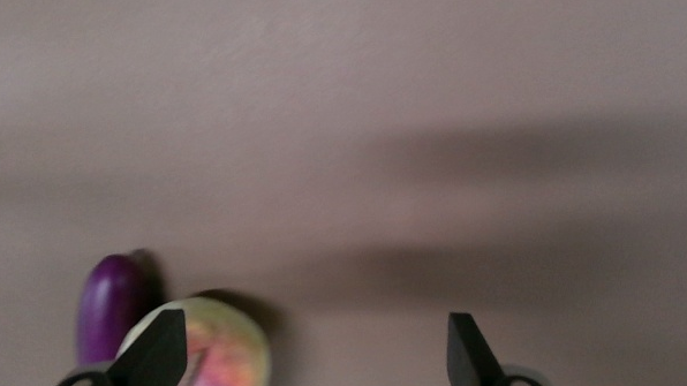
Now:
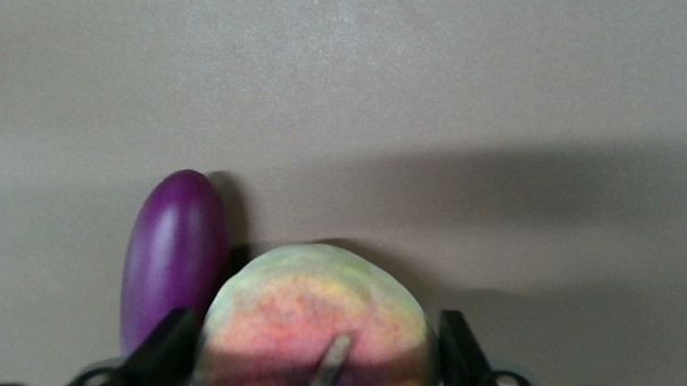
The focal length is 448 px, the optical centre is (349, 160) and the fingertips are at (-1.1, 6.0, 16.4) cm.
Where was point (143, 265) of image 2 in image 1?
[88, 317]
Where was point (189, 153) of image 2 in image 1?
[120, 237]
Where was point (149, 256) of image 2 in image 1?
[92, 311]
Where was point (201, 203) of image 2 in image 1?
[124, 277]
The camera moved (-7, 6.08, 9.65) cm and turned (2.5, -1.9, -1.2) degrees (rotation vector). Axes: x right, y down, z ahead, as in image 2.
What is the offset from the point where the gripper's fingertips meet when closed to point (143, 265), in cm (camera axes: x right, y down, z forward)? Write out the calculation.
Match in image 1: (88, 317)
Lens distortion: small
Corrected for the turn = (88, 317) rotated by (-2.5, 1.9, 1.2) degrees = (100, 331)
Shift in y = 331 - 265 = 66 px
Pixels from centre = 331 - 160 = 171 px
Depth = (focal length * move down - pixels from centre * move ahead) / shift = (448 * 6.08 - 171 * 9.65) / 66 = (2723.84 - 1650.15) / 66 = 1073.69 / 66 = 16.3 cm
Right of the camera = (x - centre x) * depth / focal length = (143 - 349) * 16.3 / 448 = -7.5 cm
Down from the camera = (y - centre y) * depth / focal length = (265 - 160) * 16.3 / 448 = 3.8 cm
Offset = (right, down, depth) - fingertips = (-7.5, 3.8, 16.3) - (-1.1, 6.0, 16.4) = (-6.4, -2.2, -0.1) cm
Is that point where the fingertips would close? no
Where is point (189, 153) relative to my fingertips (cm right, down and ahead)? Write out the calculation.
Match in image 1: (120, 237)
Lens distortion: small
Corrected for the turn = (120, 237) rotated by (-2.5, 1.9, 1.2) degrees = (135, 251)
Shift in y = 251 - 153 = 98 px
Pixels from centre = 251 - 160 = 91 px
Depth = (focal length * move down - pixels from centre * move ahead) / shift = (448 * 6.08 - 91 * 9.65) / 98 = (2723.84 - 878.15) / 98 = 1845.69 / 98 = 18.8 cm
Right of the camera = (x - centre x) * depth / focal length = (189 - 349) * 18.8 / 448 = -6.7 cm
Down from the camera = (y - centre y) * depth / focal length = (153 - 160) * 18.8 / 448 = -0.3 cm
Offset = (right, down, depth) - fingertips = (-6.7, -0.3, 18.8) - (-1.1, 6.0, 16.4) = (-5.6, -6.3, 2.4) cm
Is that point where the fingertips would close? no
